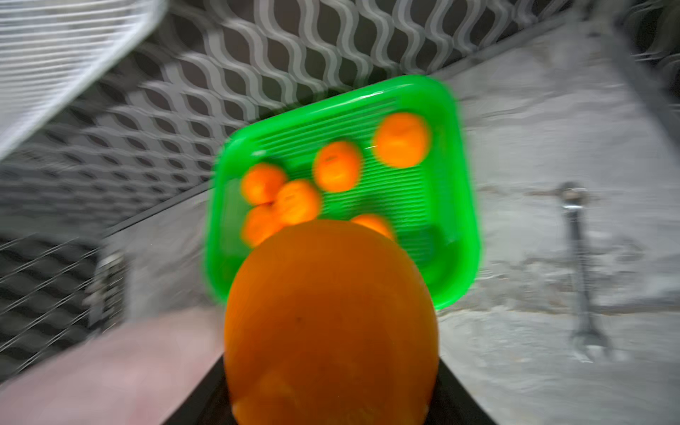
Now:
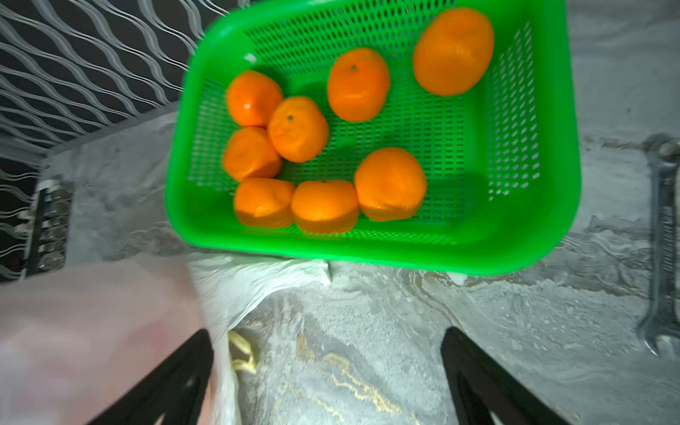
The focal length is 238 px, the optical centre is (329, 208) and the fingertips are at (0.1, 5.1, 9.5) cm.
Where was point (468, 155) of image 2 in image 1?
[428, 210]
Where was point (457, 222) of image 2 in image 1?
[425, 265]
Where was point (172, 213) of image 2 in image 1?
[207, 275]
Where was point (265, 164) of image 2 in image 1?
[273, 233]
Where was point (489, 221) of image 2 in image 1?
[440, 264]
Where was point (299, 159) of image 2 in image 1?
[299, 226]
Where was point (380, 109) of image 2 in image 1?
[357, 181]
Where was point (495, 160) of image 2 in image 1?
[442, 213]
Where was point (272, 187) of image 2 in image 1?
[279, 252]
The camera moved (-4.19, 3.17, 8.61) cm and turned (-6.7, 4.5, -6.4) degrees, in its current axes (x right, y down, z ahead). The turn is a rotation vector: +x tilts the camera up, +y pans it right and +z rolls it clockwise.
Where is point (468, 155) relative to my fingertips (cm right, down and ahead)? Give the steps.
Match in image 1: (428, 210)
Lens distortion: small
Corrected for the turn = (428, 210) rotated by (6.7, -4.5, 6.4) degrees = (408, 192)
Shift in x = 408 - 468 = -60 px
Pixels from centre = 408 - 329 = 79 px
Depth = (focal length * move right - pixels from centre * move ahead) / shift = (238 * (-4.19) - 79 * 8.61) / (-60) = (-997.22 - 680.19) / (-60) = -1677.41 / (-60) = 28.0 cm
Right of the camera ~ 16.4 cm
Down from the camera ~ -5.8 cm
From the fingertips = (right, down, depth) - fingertips = (16.4, -5.8, 28.0) - (0.1, 5.1, 9.5) = (16.3, -10.9, 18.5) cm
Between the fingers? no
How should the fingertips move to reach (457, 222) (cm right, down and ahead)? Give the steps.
Match in image 1: (425, 265)
Lens distortion: small
Corrected for the turn = (425, 265) rotated by (6.7, -4.5, 6.4) degrees = (397, 244)
Shift in x = 397 - 457 = -60 px
Pixels from centre = 397 - 329 = 68 px
Depth = (focal length * move right - pixels from centre * move ahead) / shift = (238 * (-4.19) - 68 * 8.61) / (-60) = (-997.22 - 585.48) / (-60) = -1582.7 / (-60) = 26.4 cm
Right of the camera = (x - centre x) * depth / focal length = (457 - 329) * 26.4 / 238 = 14.2 cm
Down from the camera = (y - centre y) * depth / focal length = (222 - 208) * 26.4 / 238 = 1.6 cm
From the fingertips = (right, down, depth) - fingertips = (14.2, 1.6, 26.4) - (0.1, 5.1, 9.5) = (14.1, -3.5, 16.9) cm
Between the fingers? no
